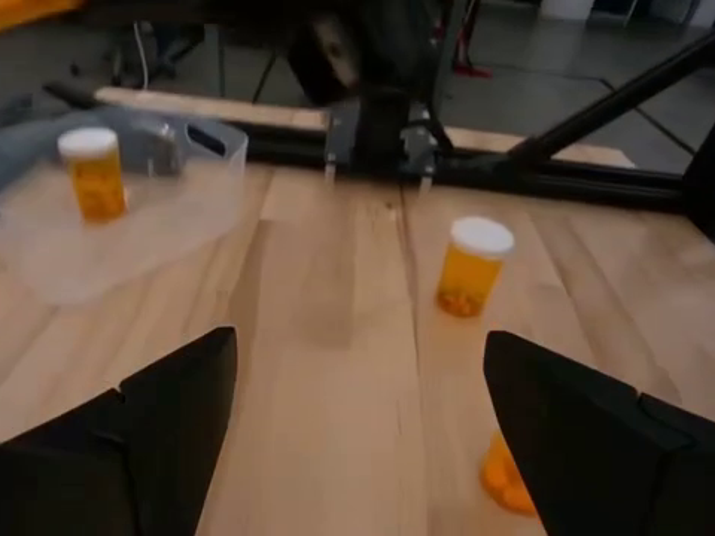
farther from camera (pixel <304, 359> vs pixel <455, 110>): pixel <455, 110>
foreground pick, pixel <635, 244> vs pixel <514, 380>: pixel <514, 380>
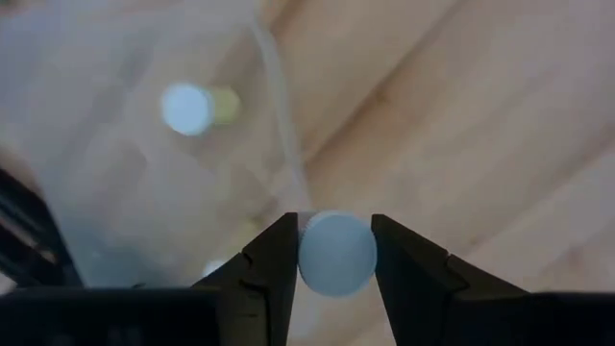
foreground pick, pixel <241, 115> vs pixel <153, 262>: pixel <241, 115>
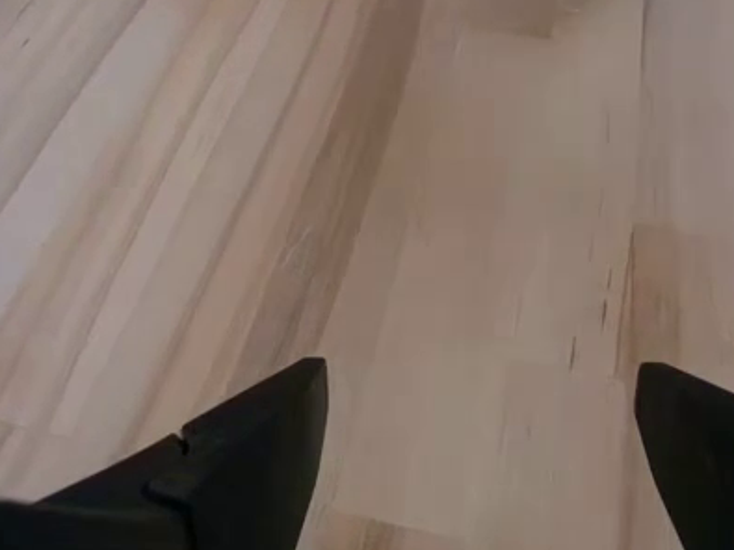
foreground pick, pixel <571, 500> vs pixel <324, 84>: pixel <571, 500>
